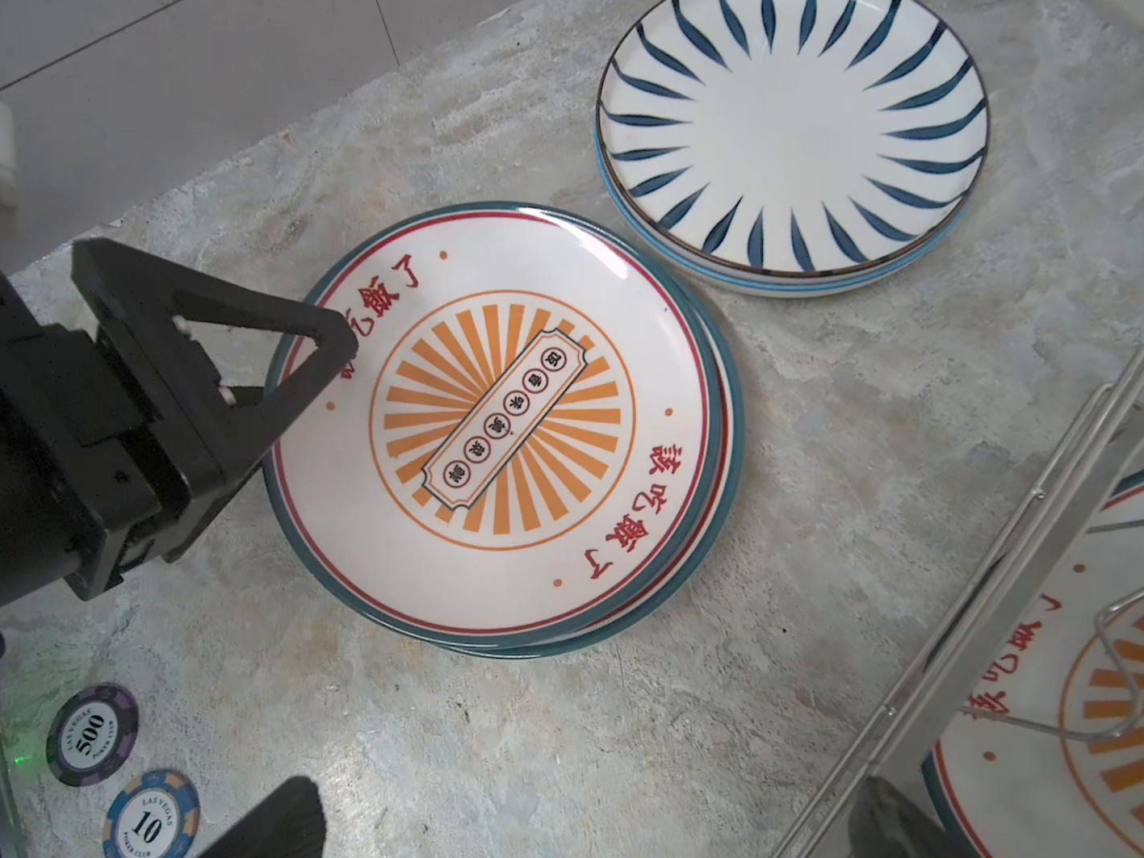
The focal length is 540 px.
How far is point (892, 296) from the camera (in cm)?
28.6
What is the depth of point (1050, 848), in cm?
14.9
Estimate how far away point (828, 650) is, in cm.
23.8
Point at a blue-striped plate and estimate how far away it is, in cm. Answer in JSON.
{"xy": [790, 110], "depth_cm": 30.5}
